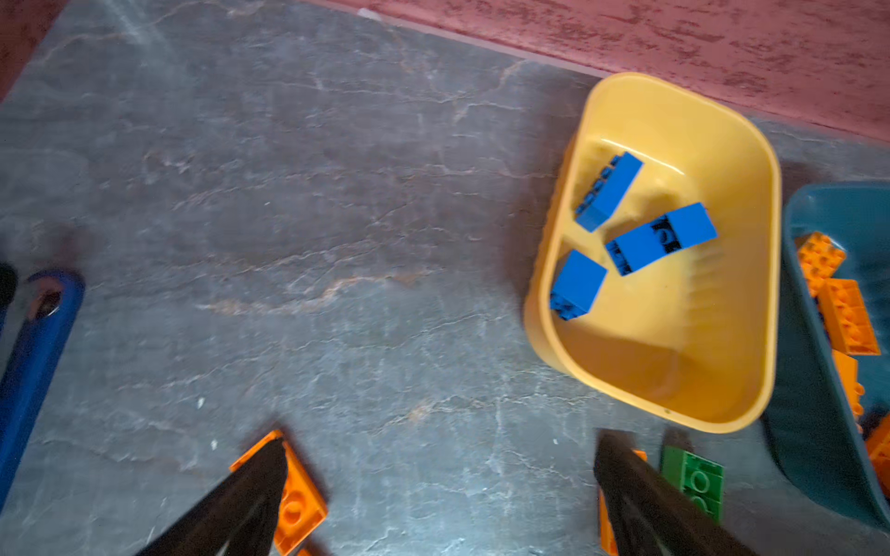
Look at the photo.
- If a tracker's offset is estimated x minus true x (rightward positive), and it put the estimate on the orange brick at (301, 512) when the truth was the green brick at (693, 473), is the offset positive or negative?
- negative
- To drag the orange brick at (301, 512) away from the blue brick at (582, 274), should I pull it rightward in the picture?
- no
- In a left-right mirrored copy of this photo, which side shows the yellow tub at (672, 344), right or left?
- left
